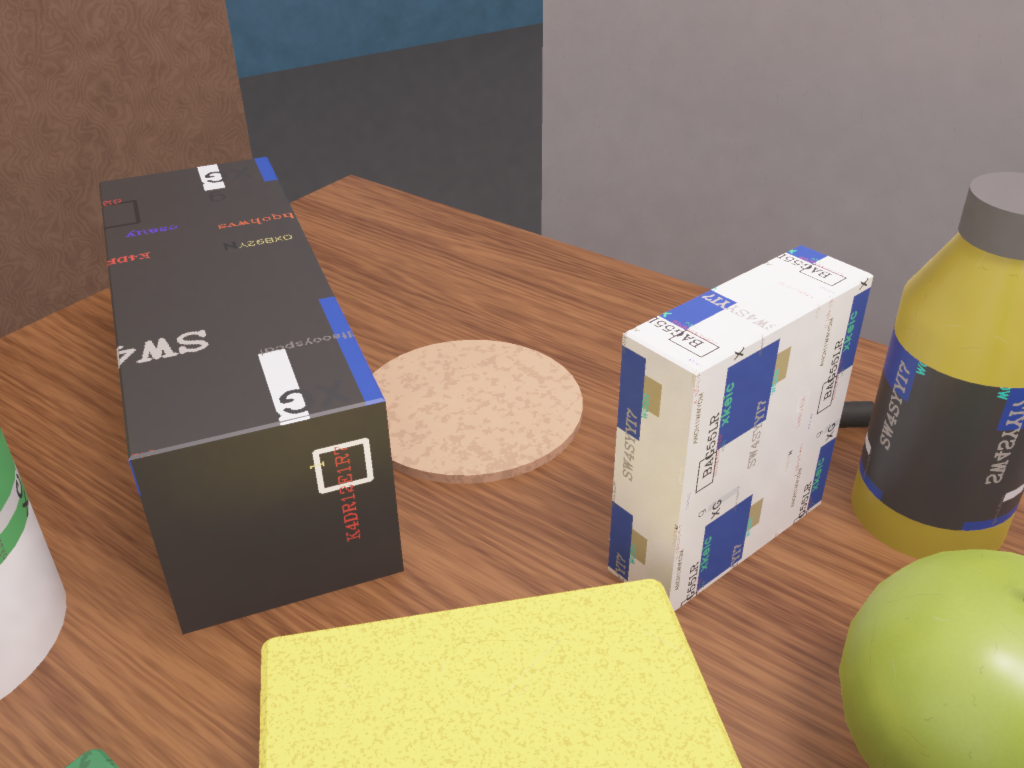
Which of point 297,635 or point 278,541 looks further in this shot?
point 278,541

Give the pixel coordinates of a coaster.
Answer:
(477, 410)

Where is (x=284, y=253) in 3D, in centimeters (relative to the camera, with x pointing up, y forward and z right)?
(4.7, 34.8, -8.2)

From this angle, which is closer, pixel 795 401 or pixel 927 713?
pixel 927 713

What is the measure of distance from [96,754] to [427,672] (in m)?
0.079

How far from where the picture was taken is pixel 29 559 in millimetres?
279

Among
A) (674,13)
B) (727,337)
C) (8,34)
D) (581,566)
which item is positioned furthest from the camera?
(674,13)

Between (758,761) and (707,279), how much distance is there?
0.507m

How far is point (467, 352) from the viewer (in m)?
0.414

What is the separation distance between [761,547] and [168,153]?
44.8cm

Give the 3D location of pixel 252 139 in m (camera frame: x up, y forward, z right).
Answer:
(0.576, 2.282, -0.611)

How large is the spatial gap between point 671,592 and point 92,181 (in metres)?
0.436

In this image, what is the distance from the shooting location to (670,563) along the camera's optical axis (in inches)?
11.25

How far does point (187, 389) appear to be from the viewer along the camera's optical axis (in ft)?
0.917

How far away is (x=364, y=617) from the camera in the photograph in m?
0.300

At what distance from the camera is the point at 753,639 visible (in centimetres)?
29.1

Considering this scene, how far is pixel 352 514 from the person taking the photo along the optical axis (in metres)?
0.293

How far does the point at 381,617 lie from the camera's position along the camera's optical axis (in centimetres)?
30.0
